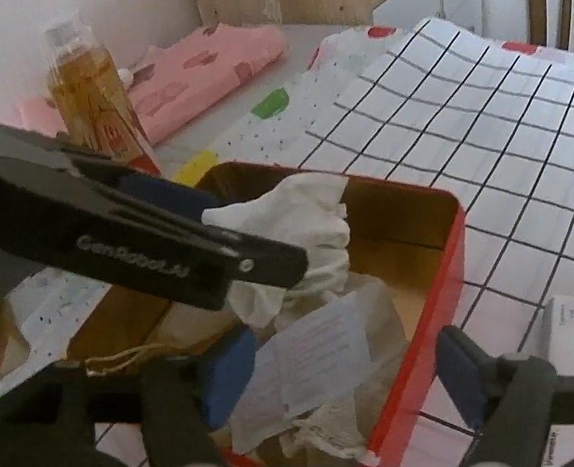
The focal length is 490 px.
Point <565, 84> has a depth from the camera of 0.43 meters.
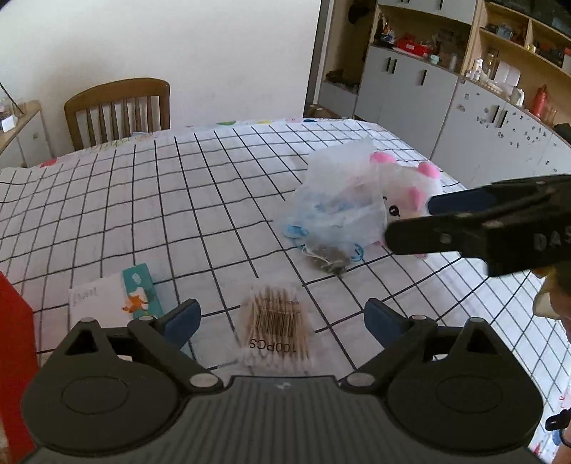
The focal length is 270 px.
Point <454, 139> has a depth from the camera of 1.67 meters.
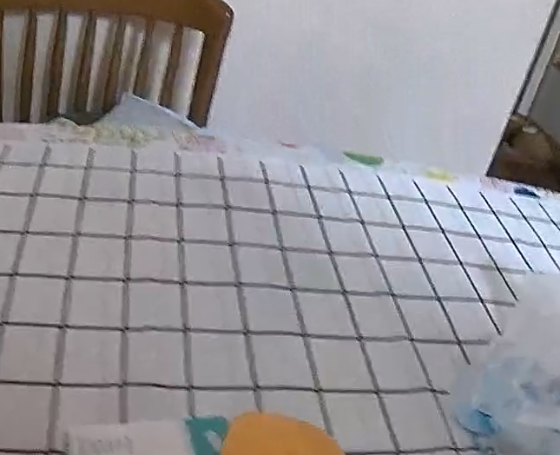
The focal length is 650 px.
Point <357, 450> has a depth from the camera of 0.35 meters.
